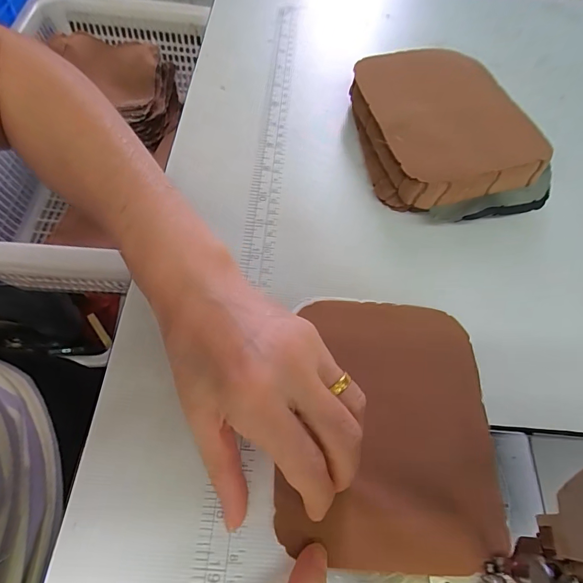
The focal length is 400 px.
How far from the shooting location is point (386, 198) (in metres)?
0.293

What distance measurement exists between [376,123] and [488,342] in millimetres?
177

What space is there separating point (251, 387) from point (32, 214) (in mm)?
525

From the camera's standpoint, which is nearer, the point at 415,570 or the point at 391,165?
the point at 415,570

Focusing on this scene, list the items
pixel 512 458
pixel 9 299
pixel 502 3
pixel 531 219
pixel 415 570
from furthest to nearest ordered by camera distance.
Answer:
pixel 9 299, pixel 502 3, pixel 531 219, pixel 512 458, pixel 415 570

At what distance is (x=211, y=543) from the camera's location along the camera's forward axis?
19.0cm

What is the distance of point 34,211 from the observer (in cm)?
54.1

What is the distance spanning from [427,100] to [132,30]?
0.505m

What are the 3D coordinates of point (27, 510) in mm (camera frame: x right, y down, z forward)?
(-183, 152, 276)

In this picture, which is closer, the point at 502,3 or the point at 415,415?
the point at 415,415

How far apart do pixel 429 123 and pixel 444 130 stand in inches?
0.50

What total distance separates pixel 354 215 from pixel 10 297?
2.526 feet

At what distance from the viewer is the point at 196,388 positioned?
17.6 cm

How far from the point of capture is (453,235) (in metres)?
0.283

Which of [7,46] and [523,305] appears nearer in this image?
[7,46]

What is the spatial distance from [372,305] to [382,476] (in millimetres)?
100

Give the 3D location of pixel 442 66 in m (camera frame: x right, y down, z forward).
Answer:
(0.128, -0.191, 0.338)

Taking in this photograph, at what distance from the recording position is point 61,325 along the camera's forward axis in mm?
815

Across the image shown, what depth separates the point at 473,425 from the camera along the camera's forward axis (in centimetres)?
22.7

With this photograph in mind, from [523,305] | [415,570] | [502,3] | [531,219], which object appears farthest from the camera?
[502,3]

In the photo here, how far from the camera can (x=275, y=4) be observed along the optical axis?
20.40 inches

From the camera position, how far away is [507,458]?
8.58 inches

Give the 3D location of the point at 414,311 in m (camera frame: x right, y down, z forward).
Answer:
(0.079, 0.013, 0.257)
